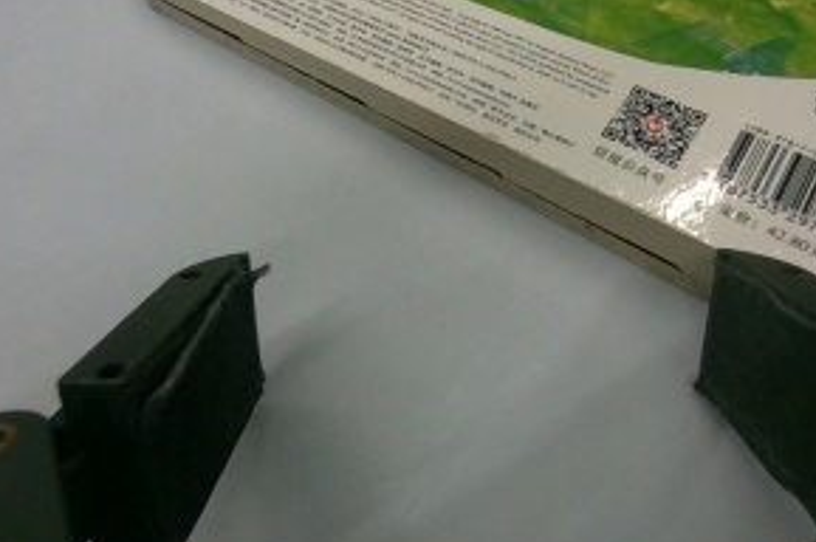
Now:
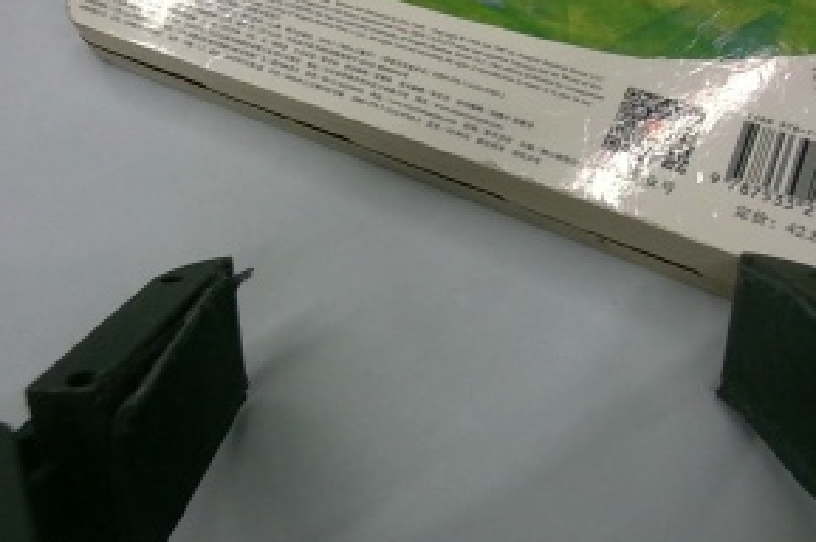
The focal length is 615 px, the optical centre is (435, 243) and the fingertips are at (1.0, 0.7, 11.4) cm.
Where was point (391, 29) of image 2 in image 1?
[420, 9]
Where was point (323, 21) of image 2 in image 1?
out of view
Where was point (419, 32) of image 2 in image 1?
[446, 14]
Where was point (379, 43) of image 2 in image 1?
[407, 20]
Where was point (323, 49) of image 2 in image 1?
[354, 18]
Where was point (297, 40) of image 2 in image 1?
[332, 8]
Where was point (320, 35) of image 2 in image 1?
[354, 6]
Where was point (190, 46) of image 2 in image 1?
[233, 1]
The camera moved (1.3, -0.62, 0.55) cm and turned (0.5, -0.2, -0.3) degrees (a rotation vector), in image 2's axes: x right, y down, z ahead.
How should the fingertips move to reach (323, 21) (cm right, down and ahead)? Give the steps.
Same point in image 1: out of view, so can't triangulate
Depth ≈ 13.0 cm
Right of the camera = (x - centre x) * depth / focal length = (323 - 435) * 13.0 / 615 = -2.4 cm
Down from the camera = (y - centre y) * depth / focal length = (21 - 243) * 13.0 / 615 = -4.7 cm
From the fingertips = (right, down, depth) - fingertips = (-2.4, -4.7, 13.0) - (1.0, 0.7, 11.4) = (-3.4, -5.4, 1.6) cm
Would the fingertips close on that exact spot? no
